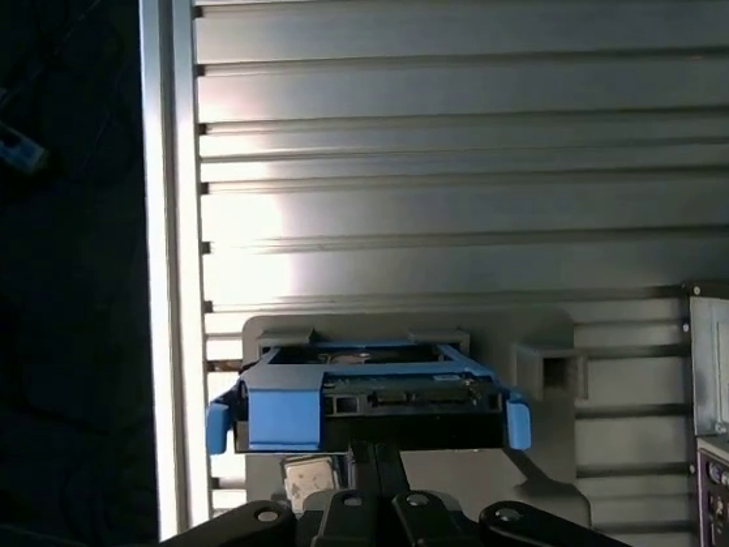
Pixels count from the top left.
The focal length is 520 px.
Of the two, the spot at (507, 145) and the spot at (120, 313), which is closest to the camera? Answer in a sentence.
It looks like the spot at (507, 145) is nearer.
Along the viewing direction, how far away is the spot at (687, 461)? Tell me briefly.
Close to 35.3 centimeters.
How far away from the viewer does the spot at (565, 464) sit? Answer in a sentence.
Its depth is about 34.7 centimeters.
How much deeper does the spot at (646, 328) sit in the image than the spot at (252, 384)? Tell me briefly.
15.9 centimeters more distance.
